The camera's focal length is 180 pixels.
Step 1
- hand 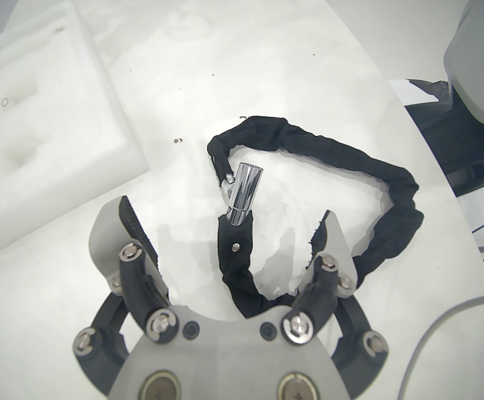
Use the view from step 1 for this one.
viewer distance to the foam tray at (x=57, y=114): 17.1 centimeters
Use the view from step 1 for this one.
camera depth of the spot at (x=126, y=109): 21.3 centimeters
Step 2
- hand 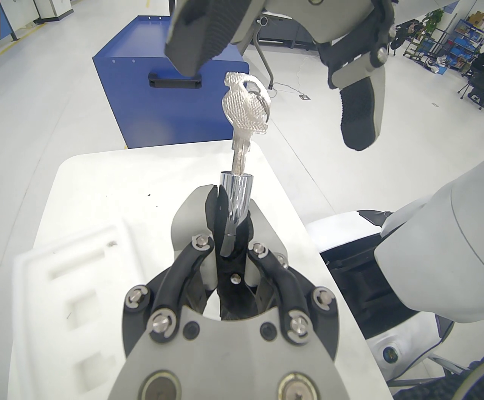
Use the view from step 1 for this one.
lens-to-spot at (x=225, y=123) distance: 20.6 centimeters
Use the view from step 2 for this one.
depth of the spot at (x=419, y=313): 57.6 centimeters
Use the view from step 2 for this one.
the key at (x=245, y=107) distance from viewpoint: 9.7 centimeters
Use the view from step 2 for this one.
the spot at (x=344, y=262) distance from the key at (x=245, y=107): 86.1 centimeters
